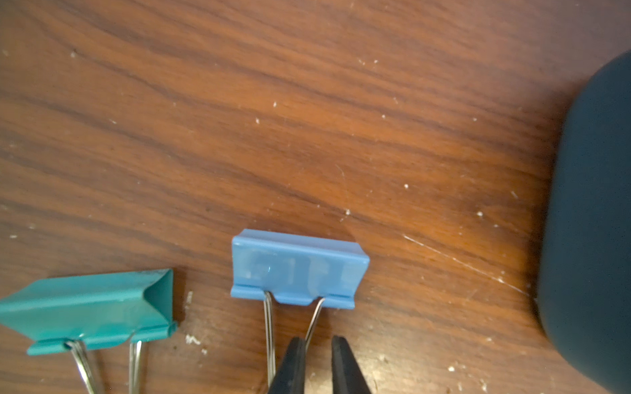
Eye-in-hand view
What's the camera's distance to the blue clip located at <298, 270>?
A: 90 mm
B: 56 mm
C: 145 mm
A
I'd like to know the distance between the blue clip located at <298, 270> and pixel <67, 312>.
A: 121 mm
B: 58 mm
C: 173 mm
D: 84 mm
D
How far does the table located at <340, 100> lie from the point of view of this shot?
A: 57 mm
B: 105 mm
B
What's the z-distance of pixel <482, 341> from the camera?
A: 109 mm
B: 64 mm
A
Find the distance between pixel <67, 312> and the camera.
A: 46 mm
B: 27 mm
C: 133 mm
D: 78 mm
D
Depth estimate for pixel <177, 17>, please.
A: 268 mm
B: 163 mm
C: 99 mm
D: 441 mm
C
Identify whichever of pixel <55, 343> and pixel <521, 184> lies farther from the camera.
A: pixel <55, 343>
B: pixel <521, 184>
B
